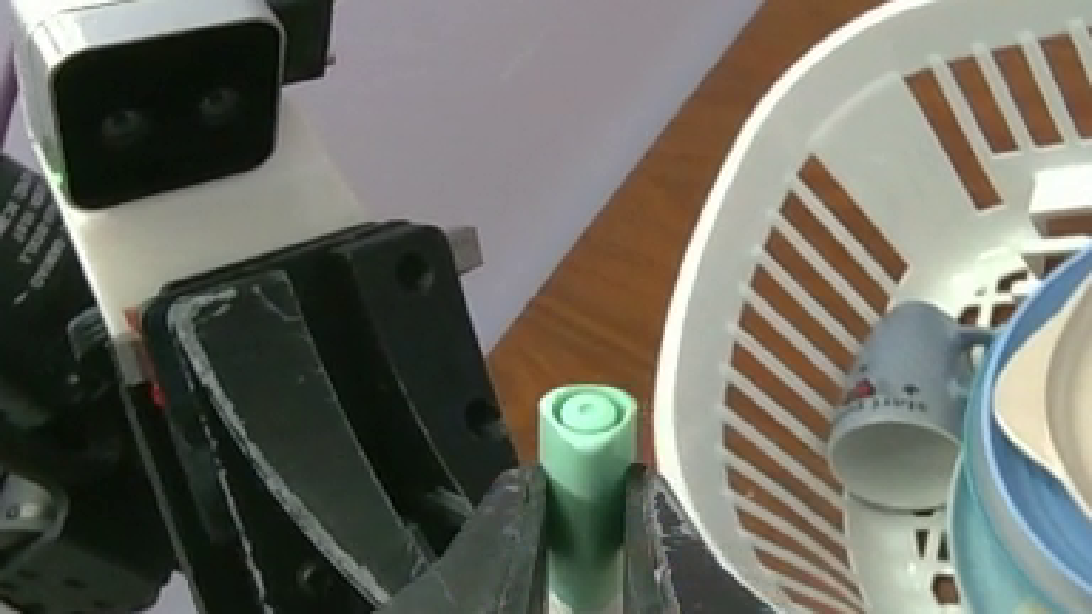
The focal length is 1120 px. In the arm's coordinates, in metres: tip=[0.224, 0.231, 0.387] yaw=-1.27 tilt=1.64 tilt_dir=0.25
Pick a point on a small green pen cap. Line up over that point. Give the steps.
Small green pen cap: at (584, 442)
Going straight down, the gripper lands at: (586, 492)
Error right in the picture: about 0.008 m
Error up in the picture: about -0.004 m
Picture right, in the arm's axes = (cos(yaw), sin(yaw)) = (cos(-1.27), sin(-1.27)) = (0.296, -0.955)
Picture up, in the arm's axes = (-sin(yaw), cos(yaw)) = (0.955, 0.296)
Move = error right * picture right + error up * picture up = 0.008 * (0.296, -0.955) + (-0.004) * (0.955, 0.296) = (-0.001, -0.009) m
Goal = tip + move = (0.224, 0.231) + (-0.001, -0.009) = (0.223, 0.222) m
Length of the move = sqrt((-0.001)^2 + (-0.009)^2) = 0.009 m
Lined up to begin with (within 0.02 m)? 0.009 < 0.02, so yes
